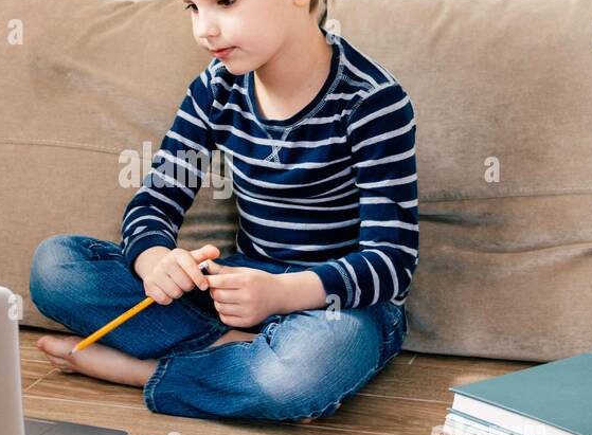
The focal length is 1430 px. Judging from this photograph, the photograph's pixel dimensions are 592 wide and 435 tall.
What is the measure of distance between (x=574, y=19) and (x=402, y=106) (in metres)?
0.32

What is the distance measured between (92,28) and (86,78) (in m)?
0.08

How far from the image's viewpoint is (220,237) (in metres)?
2.02

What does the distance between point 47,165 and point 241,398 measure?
22.0 inches

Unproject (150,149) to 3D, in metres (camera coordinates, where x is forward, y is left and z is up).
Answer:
(2.05, 0.21, 0.10)

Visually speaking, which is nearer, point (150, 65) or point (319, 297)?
point (319, 297)

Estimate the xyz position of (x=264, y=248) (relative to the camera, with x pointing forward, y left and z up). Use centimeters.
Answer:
(190, 4, -4)

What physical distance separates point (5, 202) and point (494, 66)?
728mm

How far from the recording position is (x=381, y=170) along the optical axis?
177 centimetres

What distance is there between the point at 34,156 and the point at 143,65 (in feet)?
0.69

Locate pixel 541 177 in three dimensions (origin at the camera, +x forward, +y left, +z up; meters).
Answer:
(1.95, -0.33, 0.05)

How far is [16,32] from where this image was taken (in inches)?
83.9

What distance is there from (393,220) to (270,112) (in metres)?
0.21

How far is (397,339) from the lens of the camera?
188 cm

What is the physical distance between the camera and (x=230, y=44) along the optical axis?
67.2 inches

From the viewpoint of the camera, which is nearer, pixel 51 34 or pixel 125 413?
pixel 125 413

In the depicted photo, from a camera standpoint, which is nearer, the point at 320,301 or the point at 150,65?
the point at 320,301

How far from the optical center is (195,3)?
1.71m

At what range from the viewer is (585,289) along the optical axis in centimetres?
192

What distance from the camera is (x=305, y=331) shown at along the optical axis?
67.8 inches

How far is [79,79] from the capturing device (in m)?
2.09
